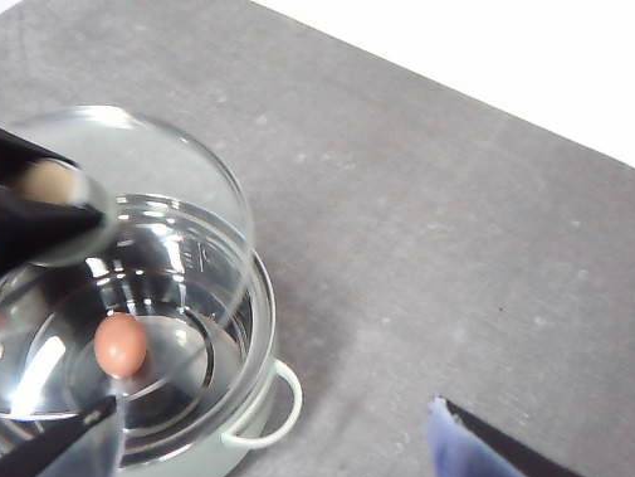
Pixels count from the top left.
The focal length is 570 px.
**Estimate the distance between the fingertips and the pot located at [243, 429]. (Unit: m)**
0.286 m

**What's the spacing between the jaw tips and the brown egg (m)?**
0.348 m

